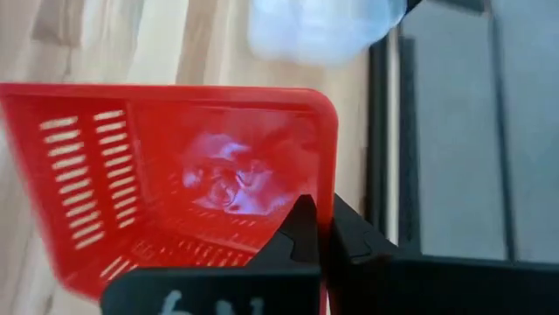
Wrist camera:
(1) How much distance lies between the spot at (255,208) and the spot at (501,149), point to point (cm)? A rough figure will do. Answer in a sentence.
Solution: I get 191 cm.
(2) Need the camera-distance difference: the spot at (521,116) minus the spot at (255,208). Answer in cm. A rough figure will do. Tell me briefly.
Solution: Around 153 cm, I think.
(3) Find the depth of the spot at (69,63). Answer in cm. A rough figure will do. Tell me briefly.
Solution: Estimated at 27 cm.
(4) Are the camera and the spot at (198,161) less than 8 cm apart? Return a boolean.
Solution: False
(5) depth from camera for the spot at (189,46)
Answer in cm. A rough figure will do. Answer in a sentence.
Solution: I'd estimate 30 cm.
